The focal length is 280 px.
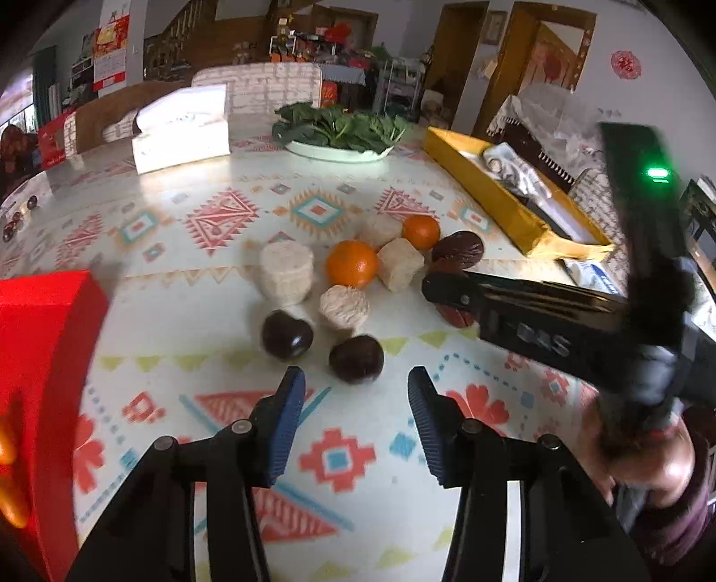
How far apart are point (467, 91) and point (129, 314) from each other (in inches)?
129.51

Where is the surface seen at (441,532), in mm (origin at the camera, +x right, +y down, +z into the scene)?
(43, 116, 97)

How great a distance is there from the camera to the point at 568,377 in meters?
0.170

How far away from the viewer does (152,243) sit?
7.33 inches

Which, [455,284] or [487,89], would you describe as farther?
[487,89]

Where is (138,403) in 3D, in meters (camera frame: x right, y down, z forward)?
(-0.122, 0.057, 0.110)

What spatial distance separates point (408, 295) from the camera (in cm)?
19.5

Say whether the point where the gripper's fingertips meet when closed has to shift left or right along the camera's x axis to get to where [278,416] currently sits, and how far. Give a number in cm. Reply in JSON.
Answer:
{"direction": "left", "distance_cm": 2.6}

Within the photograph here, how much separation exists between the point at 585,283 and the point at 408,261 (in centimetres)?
24.7

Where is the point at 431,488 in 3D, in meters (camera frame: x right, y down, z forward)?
(0.038, 0.095, 0.113)

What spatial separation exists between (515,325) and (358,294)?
96mm

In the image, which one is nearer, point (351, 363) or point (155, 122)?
point (351, 363)

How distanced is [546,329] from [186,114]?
0.430m

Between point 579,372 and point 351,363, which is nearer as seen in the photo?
point 579,372

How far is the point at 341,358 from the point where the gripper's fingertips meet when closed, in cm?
1.0

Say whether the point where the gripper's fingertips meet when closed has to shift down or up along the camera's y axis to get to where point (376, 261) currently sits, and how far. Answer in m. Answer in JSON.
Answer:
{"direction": "up", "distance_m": 0.060}

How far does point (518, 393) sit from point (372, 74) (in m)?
4.081

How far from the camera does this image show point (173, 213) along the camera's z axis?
0.707 ft

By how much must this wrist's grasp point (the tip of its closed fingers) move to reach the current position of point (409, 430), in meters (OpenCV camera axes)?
(0.028, 0.034, 0.002)

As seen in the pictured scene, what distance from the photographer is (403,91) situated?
9.491ft

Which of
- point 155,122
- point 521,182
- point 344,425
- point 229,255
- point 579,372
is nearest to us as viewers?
point 579,372

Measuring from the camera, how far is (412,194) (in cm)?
29.9

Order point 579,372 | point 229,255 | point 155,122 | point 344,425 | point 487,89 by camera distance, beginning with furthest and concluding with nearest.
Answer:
point 487,89 > point 155,122 > point 229,255 > point 344,425 > point 579,372

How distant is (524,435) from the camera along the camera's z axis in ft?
0.446

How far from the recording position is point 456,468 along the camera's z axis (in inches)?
2.54

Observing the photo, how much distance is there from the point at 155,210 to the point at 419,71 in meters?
3.968

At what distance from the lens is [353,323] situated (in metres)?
0.152
